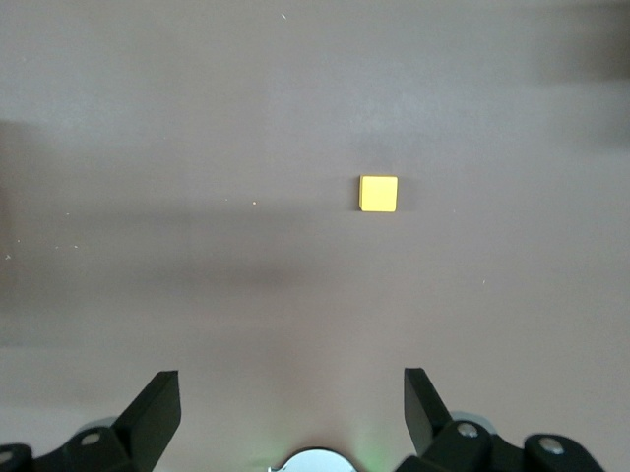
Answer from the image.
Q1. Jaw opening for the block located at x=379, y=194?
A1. About 5.6 cm.

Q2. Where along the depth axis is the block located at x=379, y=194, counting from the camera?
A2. About 54.8 cm.

